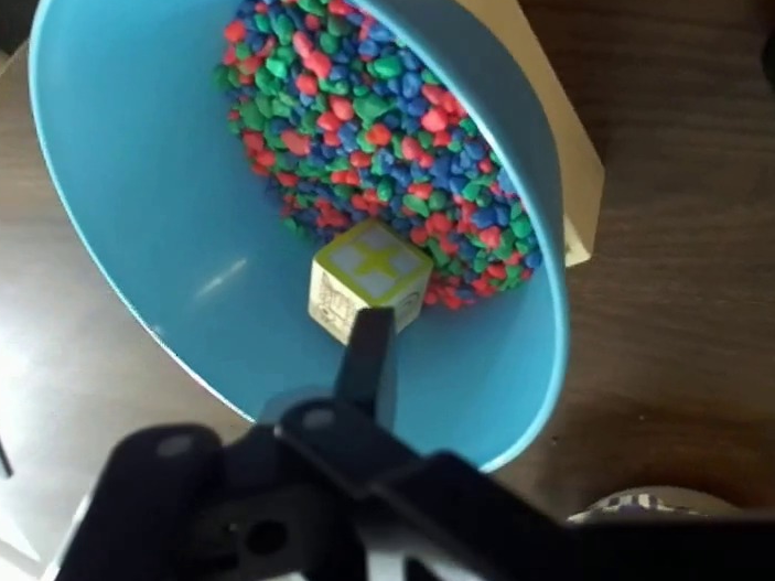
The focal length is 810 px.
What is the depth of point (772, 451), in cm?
38.0
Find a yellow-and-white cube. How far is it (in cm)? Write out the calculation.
Position in the image: (377, 262)
Opposite edges: (324, 328), (409, 243)
Span in the image = √((409 - 324)² + (328 - 243)²) = 120 px
Real span ≈ 4.0 cm
Distance = focal length · real span / span in the image = 810 · 4.0 / 120 = 27.0 cm
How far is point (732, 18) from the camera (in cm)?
27.6
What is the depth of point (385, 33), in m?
0.225
